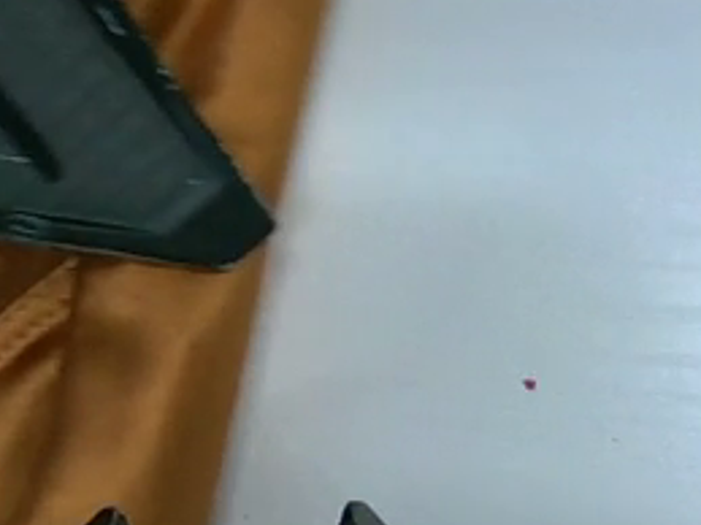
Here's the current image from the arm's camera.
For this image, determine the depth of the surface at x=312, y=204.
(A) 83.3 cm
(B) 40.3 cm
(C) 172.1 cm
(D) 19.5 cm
(D)
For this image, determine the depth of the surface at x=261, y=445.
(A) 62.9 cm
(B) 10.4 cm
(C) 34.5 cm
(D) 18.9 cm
(D)
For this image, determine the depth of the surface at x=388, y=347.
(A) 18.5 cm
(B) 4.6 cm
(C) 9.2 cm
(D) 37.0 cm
(A)
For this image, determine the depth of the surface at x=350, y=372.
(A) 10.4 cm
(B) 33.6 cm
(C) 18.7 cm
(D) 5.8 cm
(C)
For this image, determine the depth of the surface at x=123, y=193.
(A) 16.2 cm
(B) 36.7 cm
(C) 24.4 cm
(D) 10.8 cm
(A)
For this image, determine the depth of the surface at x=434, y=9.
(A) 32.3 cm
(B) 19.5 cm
(B)
